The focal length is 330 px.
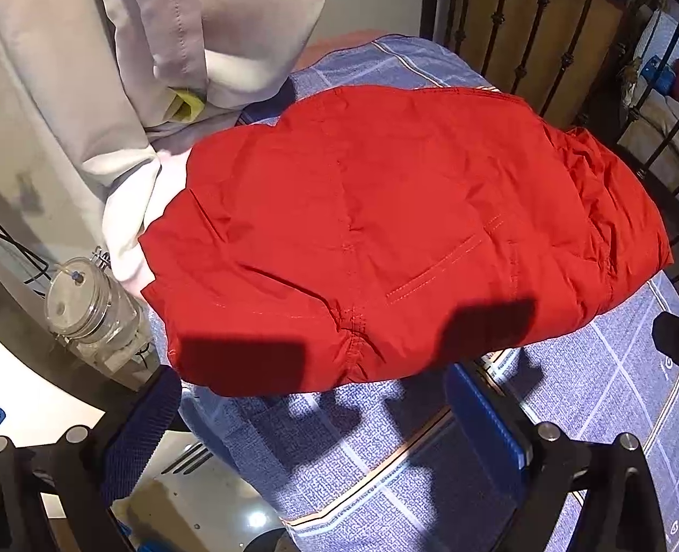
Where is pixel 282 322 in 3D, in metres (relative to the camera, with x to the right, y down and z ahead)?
(-0.039, 0.033, 0.227)

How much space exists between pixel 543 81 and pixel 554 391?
0.92m

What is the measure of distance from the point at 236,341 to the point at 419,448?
0.20 metres

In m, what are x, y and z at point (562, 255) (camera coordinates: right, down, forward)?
(0.215, -0.018, 0.265)

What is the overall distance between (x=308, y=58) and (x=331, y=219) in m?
0.52

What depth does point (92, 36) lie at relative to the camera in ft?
0.62

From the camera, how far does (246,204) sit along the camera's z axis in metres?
0.24

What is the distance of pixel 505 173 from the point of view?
0.879 ft

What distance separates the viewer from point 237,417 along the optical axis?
29.5cm

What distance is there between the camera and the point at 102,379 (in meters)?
0.33

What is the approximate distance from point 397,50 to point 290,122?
49.1 cm

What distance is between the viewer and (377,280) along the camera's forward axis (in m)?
0.23

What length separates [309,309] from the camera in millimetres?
228

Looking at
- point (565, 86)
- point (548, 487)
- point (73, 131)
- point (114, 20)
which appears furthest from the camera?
point (565, 86)

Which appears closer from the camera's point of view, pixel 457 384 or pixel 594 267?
pixel 457 384

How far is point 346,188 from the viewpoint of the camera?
249 millimetres
